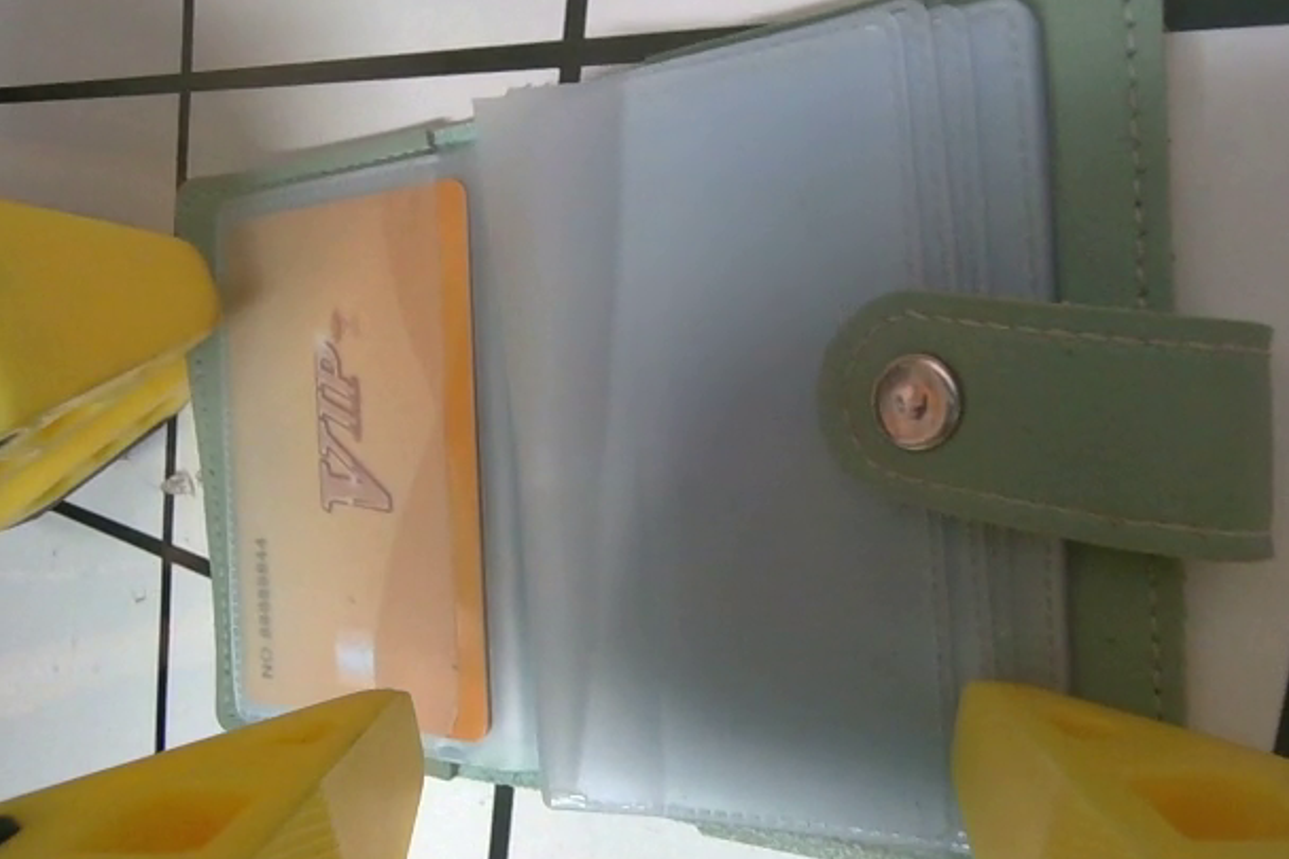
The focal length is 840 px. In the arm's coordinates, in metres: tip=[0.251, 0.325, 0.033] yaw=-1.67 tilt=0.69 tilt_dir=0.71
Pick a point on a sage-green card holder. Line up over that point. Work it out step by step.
Sage-green card holder: pixel (1095, 179)
Spot straight below the gripper: (740, 695)
Offset right in the picture ≈ 0.040 m
Offset up in the picture ≈ 0.059 m
Picture right, in the arm's axes = (cos(yaw), sin(yaw)) = (cos(-1.67), sin(-1.67)) = (-0.099, -0.995)
Picture up, in the arm's axes = (-sin(yaw), cos(yaw)) = (0.995, -0.099)
Move = offset right × picture right + offset up × picture up = 0.040 × (-0.099, -0.995) + 0.059 × (0.995, -0.099) = (0.055, -0.046) m
New position = tip + move = (0.251, 0.325) + (0.055, -0.046) = (0.306, 0.279) m
Length of the move = √(0.055² + (-0.046)²) = 0.072 m
Lined up already (within 0.02 m)? 0.072 ≥ 0.02, so no
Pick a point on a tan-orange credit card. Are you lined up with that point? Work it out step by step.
Tan-orange credit card: pixel (352, 454)
Spot straight below the gripper: (740, 695)
Offset right in the picture ≈ -0.069 m
Offset up in the picture ≈ 0.029 m
Picture right, in the arm's axes = (cos(yaw), sin(yaw)) = (cos(-1.67), sin(-1.67)) = (-0.099, -0.995)
Picture up, in the arm's axes = (-sin(yaw), cos(yaw)) = (0.995, -0.099)
Move = offset right × picture right + offset up × picture up = -0.069 × (-0.099, -0.995) + 0.029 × (0.995, -0.099) = (0.036, 0.066) m
New position = tip + move = (0.251, 0.325) + (0.036, 0.066) = (0.287, 0.391) m
Length of the move = √(0.036² + 0.066²) = 0.075 m
Lined up (within 0.02 m)? 0.075 ≥ 0.02, so no
